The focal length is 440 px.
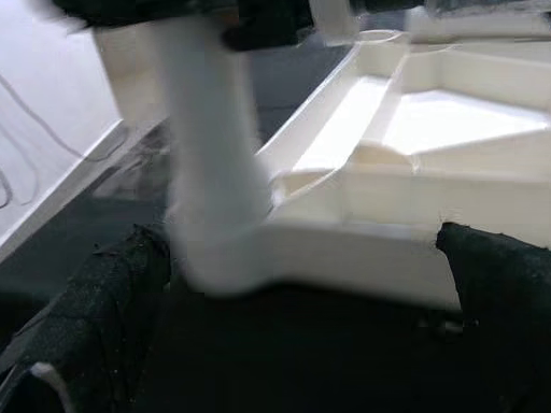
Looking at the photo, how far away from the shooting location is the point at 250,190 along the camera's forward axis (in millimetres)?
206

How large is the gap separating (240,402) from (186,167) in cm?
12.3

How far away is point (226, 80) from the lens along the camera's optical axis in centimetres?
17.8

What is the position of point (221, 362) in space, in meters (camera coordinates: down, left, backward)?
(0.079, 0.028, -0.219)

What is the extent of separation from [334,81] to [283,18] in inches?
10.18

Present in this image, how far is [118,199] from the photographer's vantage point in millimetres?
329

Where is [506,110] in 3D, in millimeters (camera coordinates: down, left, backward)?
(-76, -182, -342)

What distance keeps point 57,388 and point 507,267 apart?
0.076 meters

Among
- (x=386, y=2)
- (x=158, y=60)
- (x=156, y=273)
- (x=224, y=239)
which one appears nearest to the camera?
(x=156, y=273)

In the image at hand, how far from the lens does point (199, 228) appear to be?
21.1cm

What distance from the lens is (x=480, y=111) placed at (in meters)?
0.346

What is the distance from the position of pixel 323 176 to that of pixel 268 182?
37 mm

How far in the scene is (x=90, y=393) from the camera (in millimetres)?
65

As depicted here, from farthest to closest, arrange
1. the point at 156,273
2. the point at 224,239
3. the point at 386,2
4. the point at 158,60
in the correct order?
1. the point at 224,239
2. the point at 158,60
3. the point at 386,2
4. the point at 156,273

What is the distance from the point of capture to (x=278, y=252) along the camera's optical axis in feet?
0.696

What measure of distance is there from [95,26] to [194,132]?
5.6 cm

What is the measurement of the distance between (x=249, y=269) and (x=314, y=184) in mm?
56

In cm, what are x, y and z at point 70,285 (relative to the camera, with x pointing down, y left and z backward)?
(1.3, 3.5, -7.3)

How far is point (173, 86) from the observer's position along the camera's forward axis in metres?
0.177

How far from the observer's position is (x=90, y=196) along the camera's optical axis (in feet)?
1.106

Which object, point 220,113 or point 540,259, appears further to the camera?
point 220,113

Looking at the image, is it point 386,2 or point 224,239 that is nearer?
point 386,2

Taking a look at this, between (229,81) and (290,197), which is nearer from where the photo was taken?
(229,81)
